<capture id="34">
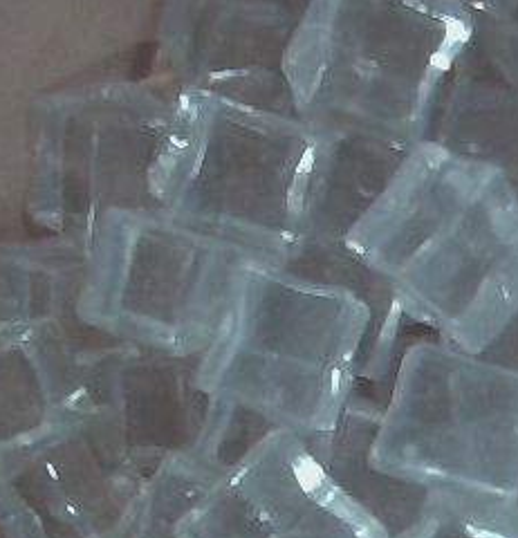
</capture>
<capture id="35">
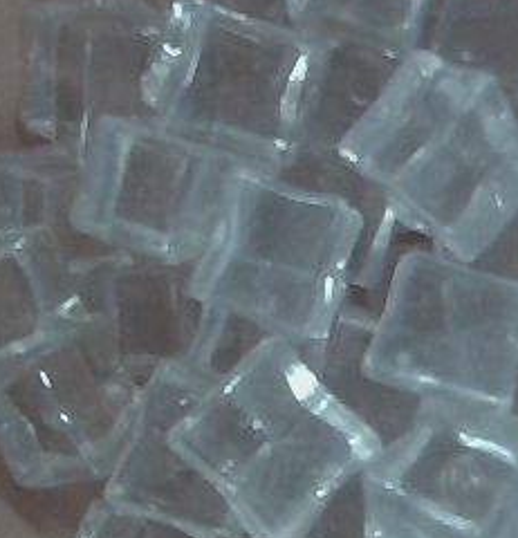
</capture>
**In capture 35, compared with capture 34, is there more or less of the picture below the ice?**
more

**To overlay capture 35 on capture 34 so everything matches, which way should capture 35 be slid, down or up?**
down

